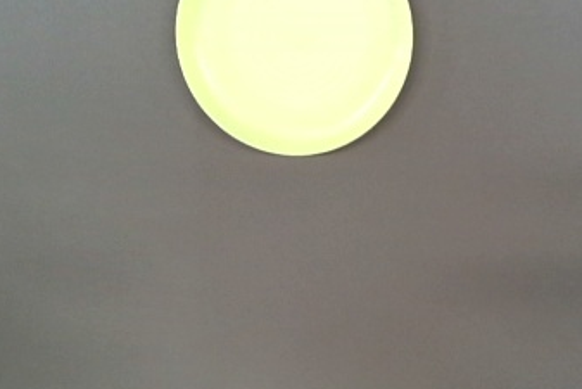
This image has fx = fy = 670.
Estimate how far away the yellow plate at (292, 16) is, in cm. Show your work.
Actual size ≈ 18.6 cm
Edge pixels: (177, 33), (411, 33)
Apparent size = 411 − 177 = 234 px
Distance = focal length × actual size / apparent size = 670 × 18.6 / 234 = 53.3 cm
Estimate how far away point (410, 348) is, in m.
0.616
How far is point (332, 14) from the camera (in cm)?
53.1
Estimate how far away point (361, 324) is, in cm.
61.0
